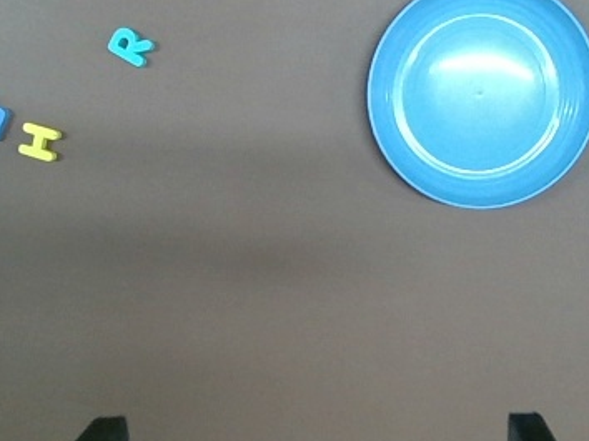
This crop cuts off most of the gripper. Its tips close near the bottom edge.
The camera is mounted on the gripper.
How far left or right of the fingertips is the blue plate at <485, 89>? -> Probably 0.120 meters to the right.
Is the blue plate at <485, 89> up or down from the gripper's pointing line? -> Shift up.
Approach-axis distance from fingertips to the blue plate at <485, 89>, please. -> Approximately 0.409 meters.
